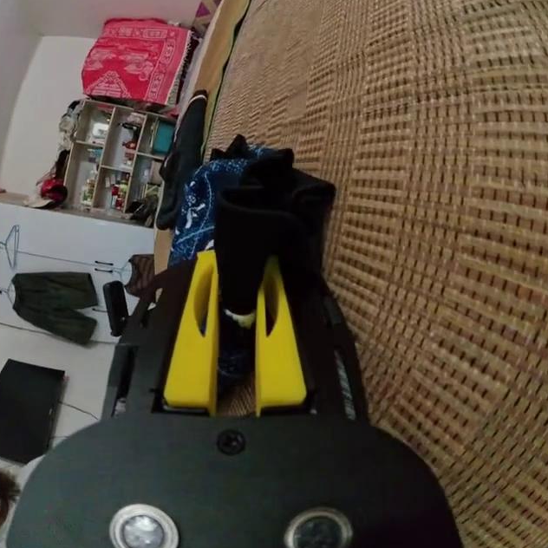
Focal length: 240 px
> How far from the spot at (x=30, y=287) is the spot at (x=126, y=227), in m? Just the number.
1.184
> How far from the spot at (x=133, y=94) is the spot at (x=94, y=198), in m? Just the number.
1.178
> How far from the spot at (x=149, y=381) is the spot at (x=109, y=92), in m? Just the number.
2.756
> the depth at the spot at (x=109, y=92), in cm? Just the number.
156.8
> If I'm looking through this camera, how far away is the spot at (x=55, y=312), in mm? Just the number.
1757
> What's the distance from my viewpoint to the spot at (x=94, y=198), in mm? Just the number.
2054
